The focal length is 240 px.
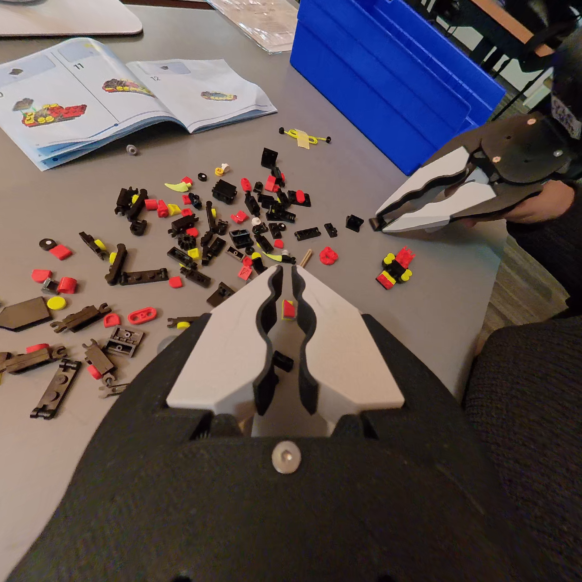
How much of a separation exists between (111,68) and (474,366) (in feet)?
1.423

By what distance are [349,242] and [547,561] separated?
0.244m

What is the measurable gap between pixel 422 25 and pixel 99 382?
649 mm

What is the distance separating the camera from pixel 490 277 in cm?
32.6

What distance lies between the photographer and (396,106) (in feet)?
1.061

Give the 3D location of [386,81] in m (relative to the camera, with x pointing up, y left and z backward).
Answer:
(0.271, -0.123, -0.315)

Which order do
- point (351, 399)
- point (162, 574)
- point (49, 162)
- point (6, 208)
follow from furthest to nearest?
point (49, 162)
point (6, 208)
point (351, 399)
point (162, 574)

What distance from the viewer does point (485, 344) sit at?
253 mm

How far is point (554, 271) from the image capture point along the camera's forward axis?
307 mm

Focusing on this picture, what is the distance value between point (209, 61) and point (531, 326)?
18.49 inches

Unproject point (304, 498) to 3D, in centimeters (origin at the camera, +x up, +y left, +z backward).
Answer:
(-3.8, -0.2, -4.5)

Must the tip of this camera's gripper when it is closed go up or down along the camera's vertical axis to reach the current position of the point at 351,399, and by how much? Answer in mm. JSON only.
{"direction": "down", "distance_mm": 43}

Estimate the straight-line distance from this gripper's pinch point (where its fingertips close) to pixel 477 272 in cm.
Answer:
29.7

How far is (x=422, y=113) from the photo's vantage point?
12.14 inches

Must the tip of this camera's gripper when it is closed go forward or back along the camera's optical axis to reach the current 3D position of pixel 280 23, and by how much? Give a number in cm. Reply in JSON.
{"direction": "forward", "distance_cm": 29.3}

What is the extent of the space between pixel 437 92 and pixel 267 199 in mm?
248

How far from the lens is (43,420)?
0.123 m

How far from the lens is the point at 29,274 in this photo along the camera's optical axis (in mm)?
147

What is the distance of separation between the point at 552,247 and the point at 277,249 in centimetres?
32.9

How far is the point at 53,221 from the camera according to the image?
165 mm

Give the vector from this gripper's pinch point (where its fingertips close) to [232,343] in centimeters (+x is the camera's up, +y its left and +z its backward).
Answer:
(-3.2, 2.0, 7.1)

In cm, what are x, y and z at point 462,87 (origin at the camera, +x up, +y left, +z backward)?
(34.3, -28.8, -41.0)

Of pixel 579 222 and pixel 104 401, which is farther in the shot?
pixel 579 222

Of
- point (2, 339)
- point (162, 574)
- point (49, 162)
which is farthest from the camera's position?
point (49, 162)

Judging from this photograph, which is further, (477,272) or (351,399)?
(477,272)

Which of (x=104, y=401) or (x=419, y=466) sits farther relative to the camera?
(x=104, y=401)

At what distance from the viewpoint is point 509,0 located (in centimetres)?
103.1
